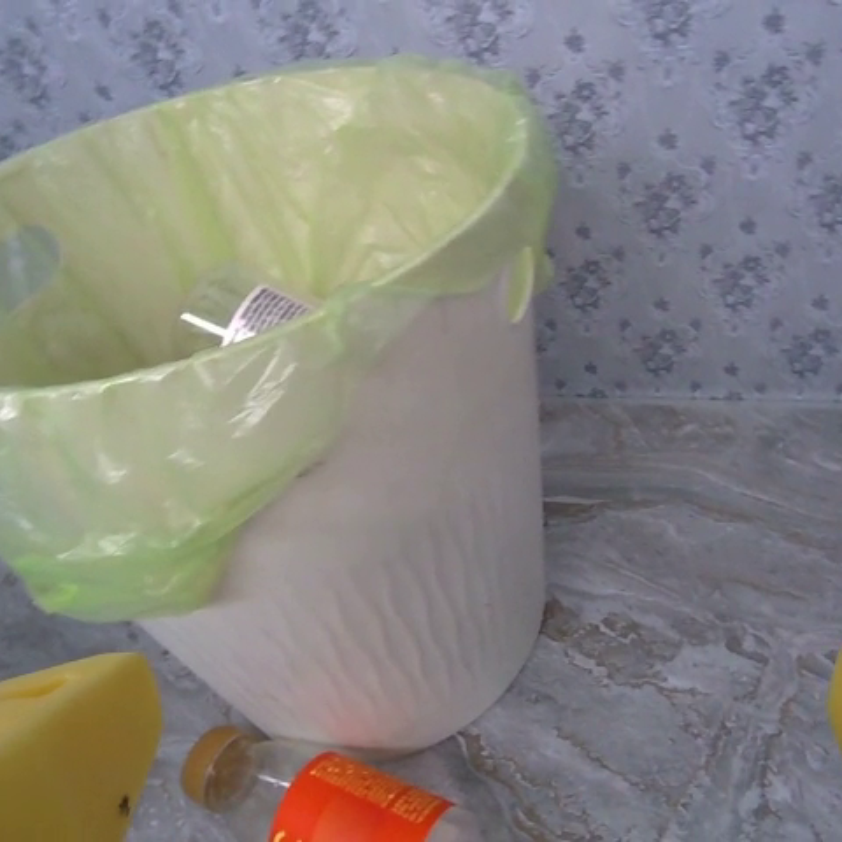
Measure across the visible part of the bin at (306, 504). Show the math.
Physical size ≈ 31.6 cm
Opposite edges: (225, 696), (241, 81)
Size in the image = √((241 - 225)² + (696 - 81)²) = 615 px
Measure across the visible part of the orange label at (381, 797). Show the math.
Physical size ≈ 7.4 cm
Opposite edges: (285, 797), (439, 797)
Size in the image = 439 - 285 = 154 px
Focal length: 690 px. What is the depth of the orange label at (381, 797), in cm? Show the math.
Distance = focal length × physical size / size in the image = 690 × 7.4 / 154 = 33.2 cm
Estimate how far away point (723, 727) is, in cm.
37.5
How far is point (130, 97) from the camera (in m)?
0.50
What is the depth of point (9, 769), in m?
0.07
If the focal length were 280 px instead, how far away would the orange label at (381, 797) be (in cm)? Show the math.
Distance = focal length × physical size / size in the image = 280 × 7.4 / 154 = 13.5 cm
